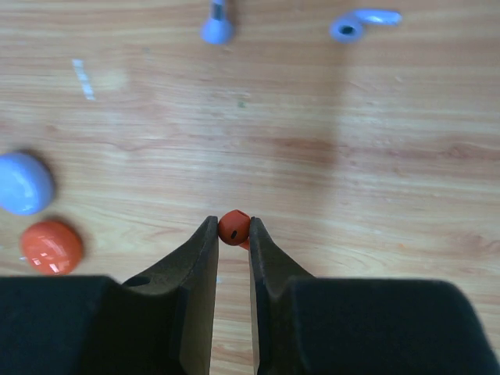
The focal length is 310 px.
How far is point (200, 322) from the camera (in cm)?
7.7
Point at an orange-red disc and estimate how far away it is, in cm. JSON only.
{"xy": [51, 245], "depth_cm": 23.6}
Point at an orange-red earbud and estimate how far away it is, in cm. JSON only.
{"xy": [235, 223], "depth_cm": 13.9}
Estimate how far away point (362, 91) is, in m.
0.165
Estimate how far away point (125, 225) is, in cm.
23.7
